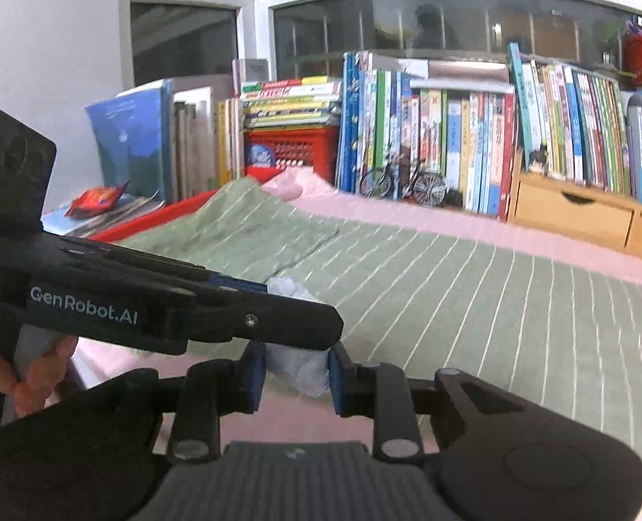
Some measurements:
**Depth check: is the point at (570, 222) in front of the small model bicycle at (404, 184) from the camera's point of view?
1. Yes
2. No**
1.

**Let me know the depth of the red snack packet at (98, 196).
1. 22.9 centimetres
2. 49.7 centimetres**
2.

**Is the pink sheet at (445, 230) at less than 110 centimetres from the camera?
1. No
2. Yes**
2.

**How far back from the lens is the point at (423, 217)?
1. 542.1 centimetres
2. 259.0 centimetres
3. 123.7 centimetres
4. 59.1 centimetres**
4.

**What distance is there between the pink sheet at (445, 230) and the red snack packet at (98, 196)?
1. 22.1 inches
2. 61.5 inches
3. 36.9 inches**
1.

